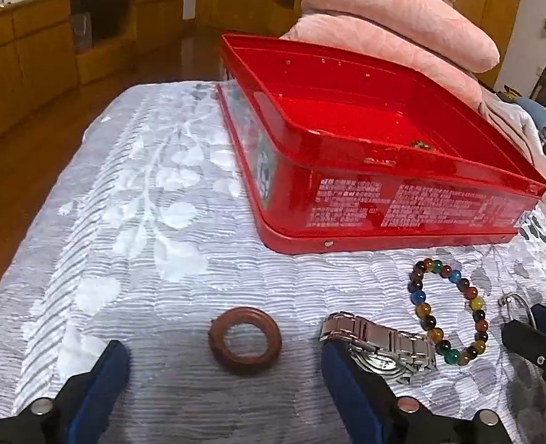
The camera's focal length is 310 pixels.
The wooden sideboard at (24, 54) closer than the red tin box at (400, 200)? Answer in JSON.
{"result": false}
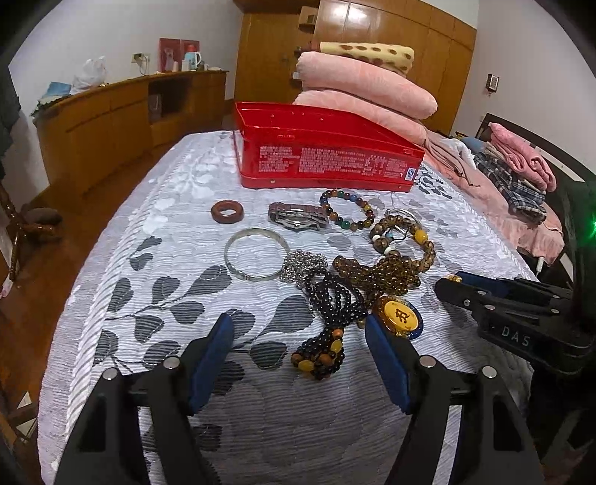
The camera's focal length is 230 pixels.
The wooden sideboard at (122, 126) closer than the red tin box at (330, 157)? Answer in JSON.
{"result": false}
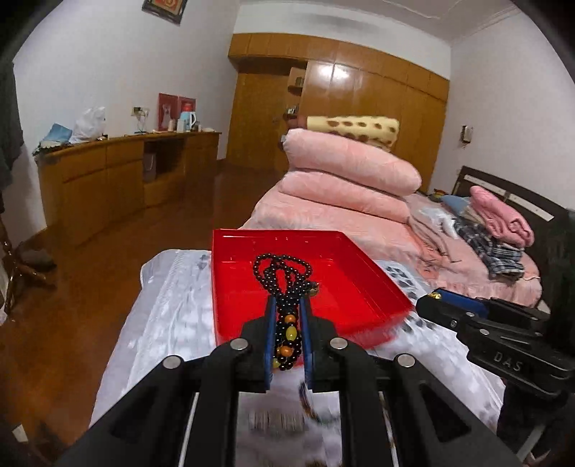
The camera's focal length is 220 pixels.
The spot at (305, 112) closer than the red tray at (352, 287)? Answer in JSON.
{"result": false}
